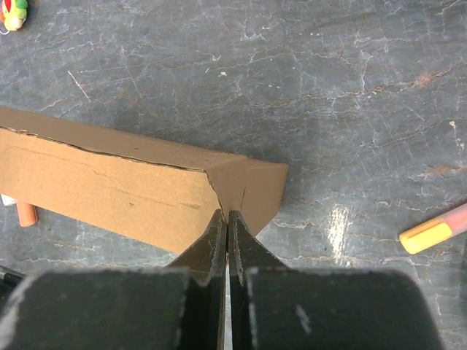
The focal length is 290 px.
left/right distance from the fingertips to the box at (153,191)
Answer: Looks like 4.7 cm left.
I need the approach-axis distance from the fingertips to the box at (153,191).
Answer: Something like 2.7 cm.
